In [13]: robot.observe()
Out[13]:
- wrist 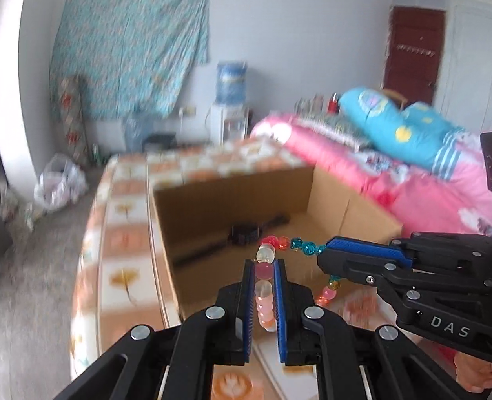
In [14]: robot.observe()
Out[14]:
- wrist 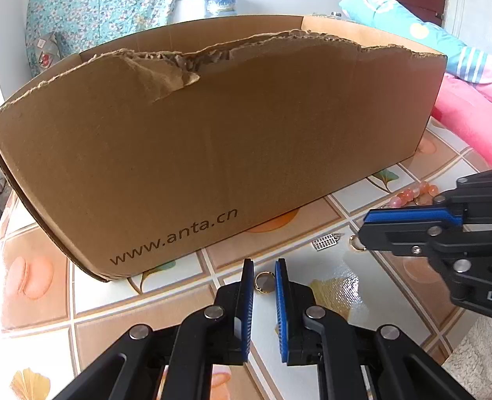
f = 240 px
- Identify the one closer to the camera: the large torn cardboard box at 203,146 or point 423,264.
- The large torn cardboard box at 203,146.
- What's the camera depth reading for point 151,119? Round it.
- That's 8 cm.
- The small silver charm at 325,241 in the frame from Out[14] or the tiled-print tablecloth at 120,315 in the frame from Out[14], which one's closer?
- Going with the tiled-print tablecloth.
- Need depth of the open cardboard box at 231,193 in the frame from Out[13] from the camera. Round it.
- About 41 cm.
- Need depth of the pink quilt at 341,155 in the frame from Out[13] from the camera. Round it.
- 66 cm or so.
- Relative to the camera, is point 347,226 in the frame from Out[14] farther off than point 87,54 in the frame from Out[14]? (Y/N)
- N
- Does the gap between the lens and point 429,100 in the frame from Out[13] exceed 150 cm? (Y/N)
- Y
